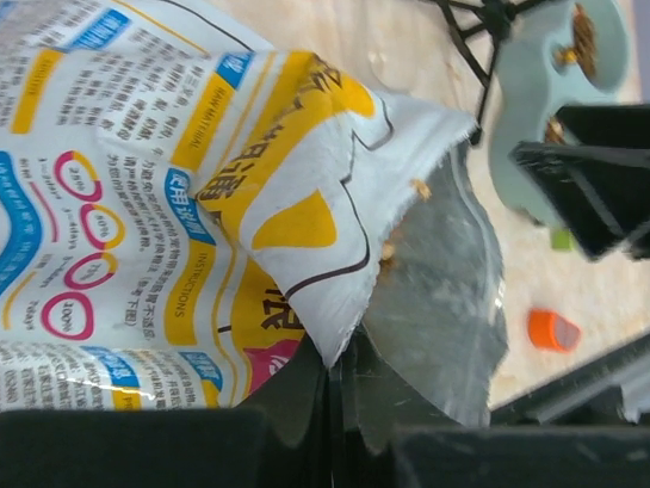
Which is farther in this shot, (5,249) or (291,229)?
(5,249)

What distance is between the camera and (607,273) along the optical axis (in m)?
0.696

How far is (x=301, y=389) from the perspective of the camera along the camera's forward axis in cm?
9.0

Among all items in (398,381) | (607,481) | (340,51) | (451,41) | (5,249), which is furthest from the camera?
(451,41)

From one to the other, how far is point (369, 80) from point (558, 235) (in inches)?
12.52

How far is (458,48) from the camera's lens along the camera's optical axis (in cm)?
53.3

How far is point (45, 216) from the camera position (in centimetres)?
16.1

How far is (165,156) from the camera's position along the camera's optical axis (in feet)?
0.541

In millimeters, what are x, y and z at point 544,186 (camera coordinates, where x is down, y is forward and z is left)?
(-34, 305, -131)

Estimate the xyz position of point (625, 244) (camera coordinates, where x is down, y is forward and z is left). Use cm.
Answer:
(0.0, 28.4, -16.9)

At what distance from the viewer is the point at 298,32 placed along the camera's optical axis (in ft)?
1.461

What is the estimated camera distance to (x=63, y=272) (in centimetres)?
15.8

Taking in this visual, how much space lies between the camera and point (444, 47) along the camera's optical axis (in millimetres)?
537

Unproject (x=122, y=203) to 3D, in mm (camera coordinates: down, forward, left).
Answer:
(-13, 164, 64)

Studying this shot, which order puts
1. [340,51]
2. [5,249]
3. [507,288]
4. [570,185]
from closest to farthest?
[5,249], [570,185], [340,51], [507,288]

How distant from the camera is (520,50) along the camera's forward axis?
1.851 feet

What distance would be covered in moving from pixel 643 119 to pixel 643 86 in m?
0.603

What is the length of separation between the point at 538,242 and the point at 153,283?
0.551 metres

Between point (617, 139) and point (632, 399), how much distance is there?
1.802ft

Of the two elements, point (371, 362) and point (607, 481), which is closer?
point (607, 481)

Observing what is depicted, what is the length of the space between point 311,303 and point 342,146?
0.149ft

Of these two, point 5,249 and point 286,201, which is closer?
point 286,201

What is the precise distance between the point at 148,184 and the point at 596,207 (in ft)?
0.792
